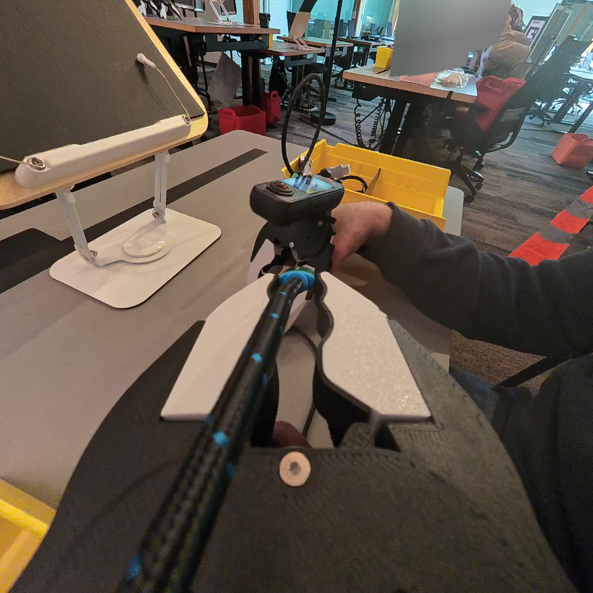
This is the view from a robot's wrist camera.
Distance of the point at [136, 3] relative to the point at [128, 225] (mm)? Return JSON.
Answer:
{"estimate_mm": 2588}
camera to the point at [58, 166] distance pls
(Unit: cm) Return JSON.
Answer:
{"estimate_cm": 23.0}
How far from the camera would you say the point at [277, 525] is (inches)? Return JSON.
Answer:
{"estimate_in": 1.7}
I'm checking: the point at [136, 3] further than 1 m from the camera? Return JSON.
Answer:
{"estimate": true}
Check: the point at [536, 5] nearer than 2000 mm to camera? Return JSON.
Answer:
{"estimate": false}
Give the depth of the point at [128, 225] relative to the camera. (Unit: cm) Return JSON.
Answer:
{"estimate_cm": 45.2}
